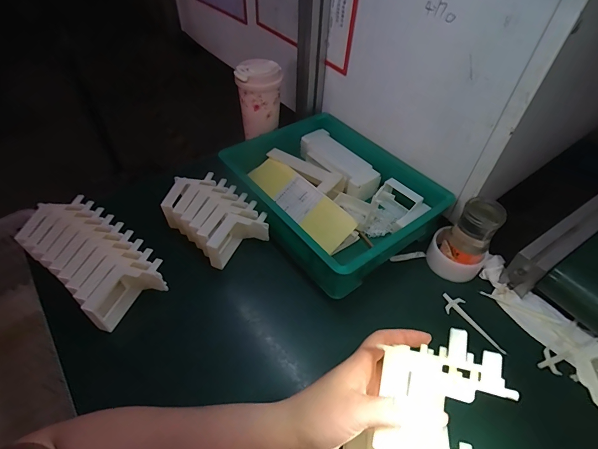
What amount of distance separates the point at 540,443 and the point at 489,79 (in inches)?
18.04

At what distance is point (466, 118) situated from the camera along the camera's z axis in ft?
1.673

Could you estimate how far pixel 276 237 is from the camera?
0.576 m

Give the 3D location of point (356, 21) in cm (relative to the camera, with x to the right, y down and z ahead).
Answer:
(10.1, -35.6, 59.8)

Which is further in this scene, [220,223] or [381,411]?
[220,223]

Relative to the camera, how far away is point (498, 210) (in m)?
0.488

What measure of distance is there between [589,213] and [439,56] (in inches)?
13.35

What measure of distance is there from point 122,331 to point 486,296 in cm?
54.2

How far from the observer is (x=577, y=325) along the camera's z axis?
496mm

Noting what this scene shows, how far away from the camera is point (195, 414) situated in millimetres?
289

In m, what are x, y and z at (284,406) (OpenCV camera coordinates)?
(-0.011, 0.145, 0.272)

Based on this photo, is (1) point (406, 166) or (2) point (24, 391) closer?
(1) point (406, 166)

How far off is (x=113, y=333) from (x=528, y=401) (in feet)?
1.829

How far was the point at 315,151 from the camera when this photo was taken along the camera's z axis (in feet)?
2.402

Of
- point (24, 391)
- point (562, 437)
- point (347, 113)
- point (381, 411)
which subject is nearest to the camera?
point (381, 411)

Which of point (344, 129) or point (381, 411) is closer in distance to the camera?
point (381, 411)

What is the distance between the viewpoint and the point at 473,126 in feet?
1.666

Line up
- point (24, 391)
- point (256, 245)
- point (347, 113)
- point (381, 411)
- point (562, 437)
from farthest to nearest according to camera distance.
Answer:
point (24, 391)
point (347, 113)
point (256, 245)
point (562, 437)
point (381, 411)

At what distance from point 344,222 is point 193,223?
0.245 meters

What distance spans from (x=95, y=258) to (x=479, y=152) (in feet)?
1.943

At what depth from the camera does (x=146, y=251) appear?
503 millimetres

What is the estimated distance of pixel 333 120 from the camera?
2.468 feet

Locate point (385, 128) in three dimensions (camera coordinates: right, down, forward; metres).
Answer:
(0.160, -0.179, 0.631)
